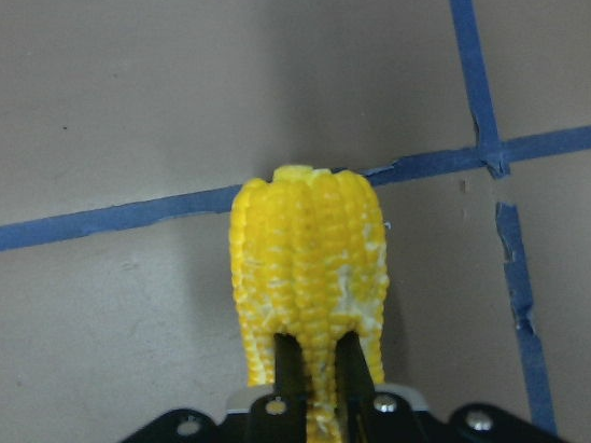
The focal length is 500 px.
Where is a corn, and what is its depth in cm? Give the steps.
Position in the image: (308, 235)
Edge pixels: (236, 309), (383, 298)
Size in the image = sqrt((383 - 236)^2 + (309 - 298)^2) = 147 px
Actual size ≈ 5.0 cm
Depth = focal length * actual size / size in the image = 500 * 5.0 / 147 = 17.0 cm
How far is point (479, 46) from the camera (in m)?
0.222
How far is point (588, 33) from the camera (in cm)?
22.4
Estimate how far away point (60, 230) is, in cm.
21.2
